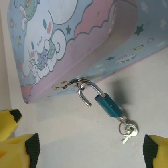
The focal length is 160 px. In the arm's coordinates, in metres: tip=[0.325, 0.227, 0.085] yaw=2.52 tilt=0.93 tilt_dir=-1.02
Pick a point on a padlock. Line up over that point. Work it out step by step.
Padlock: pixel (108, 104)
Going straight down, the gripper lands at: (155, 115)
Error right in the picture ≈ -0.039 m
Error up in the picture ≈ 0.005 m
Picture right, in the arm's axes = (cos(yaw), sin(yaw)) = (cos(2.52), sin(2.52)) = (-0.813, 0.582)
Picture up, in the arm's axes = (-sin(yaw), cos(yaw)) = (-0.582, -0.813)
Move = error right · picture right + error up · picture up = -0.039 · (-0.813, 0.582) + 0.005 · (-0.582, -0.813) = (0.029, -0.027) m
Goal = tip + move = (0.325, 0.227) + (0.029, -0.027) = (0.354, 0.200) m
Distance to move = √(0.029² + (-0.027)²) = 0.040 m
Lined up to begin with (within 0.02 m)? 0.040 ≥ 0.02, so no
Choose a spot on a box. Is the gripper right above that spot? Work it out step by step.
Box: pixel (94, 33)
Going straight down, the gripper lands at: (155, 115)
Error right in the picture ≈ 0.002 m
Error up in the picture ≈ 0.062 m
Picture right, in the arm's axes = (cos(yaw), sin(yaw)) = (cos(2.52), sin(2.52)) = (-0.813, 0.582)
Picture up, in the arm's axes = (-sin(yaw), cos(yaw)) = (-0.582, -0.813)
Move = error right · picture right + error up · picture up = 0.002 · (-0.813, 0.582) + 0.062 · (-0.582, -0.813) = (-0.038, -0.049) m
Goal = tip + move = (0.325, 0.227) + (-0.038, -0.049) = (0.287, 0.178) m
Distance to move = √((-0.038)² + (-0.049)²) = 0.062 m
Lined up (within 0.02 m)? 0.062 ≥ 0.02, so no
